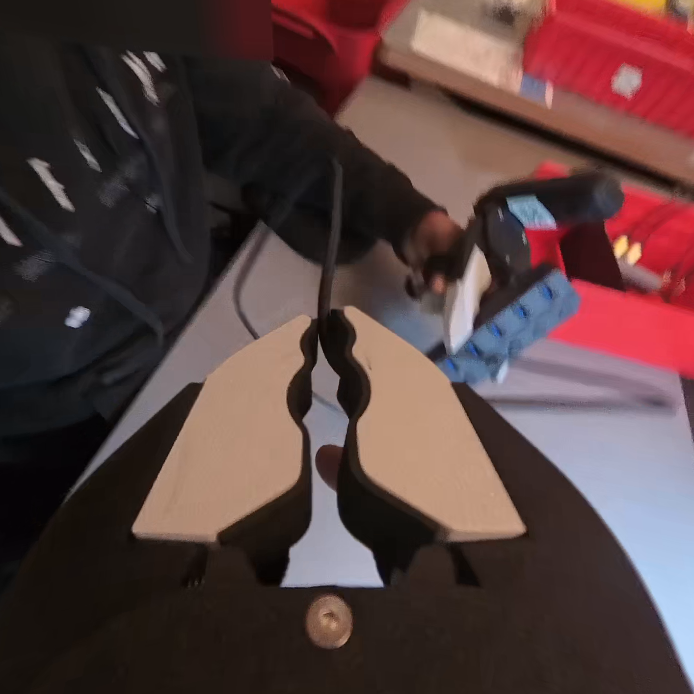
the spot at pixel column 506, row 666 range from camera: 1.8 inches
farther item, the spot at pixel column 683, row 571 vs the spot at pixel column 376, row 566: The spot at pixel column 683, row 571
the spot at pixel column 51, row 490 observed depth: 13.5 inches
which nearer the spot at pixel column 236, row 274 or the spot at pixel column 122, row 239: The spot at pixel column 122, row 239
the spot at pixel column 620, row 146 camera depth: 29.3 inches
